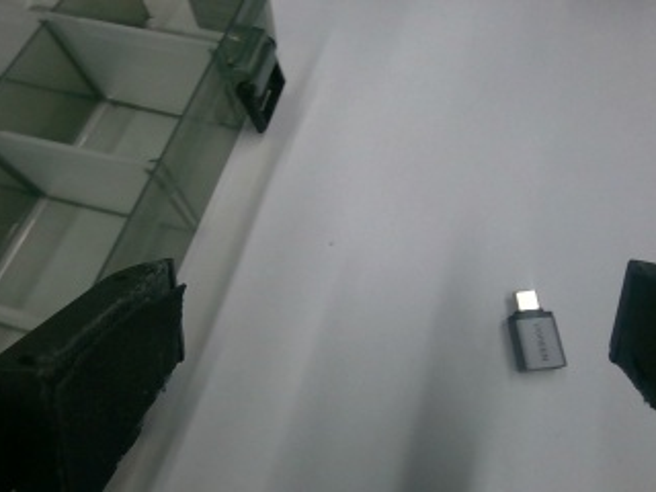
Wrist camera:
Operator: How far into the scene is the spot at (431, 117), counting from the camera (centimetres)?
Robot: 18.3
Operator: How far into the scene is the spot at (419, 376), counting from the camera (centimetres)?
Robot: 14.0
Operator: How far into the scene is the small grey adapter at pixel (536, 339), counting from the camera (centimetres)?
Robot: 14.0
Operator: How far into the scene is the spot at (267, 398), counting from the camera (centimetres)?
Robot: 14.0
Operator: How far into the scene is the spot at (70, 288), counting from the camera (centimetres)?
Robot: 15.7
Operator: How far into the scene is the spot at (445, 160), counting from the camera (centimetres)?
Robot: 17.4
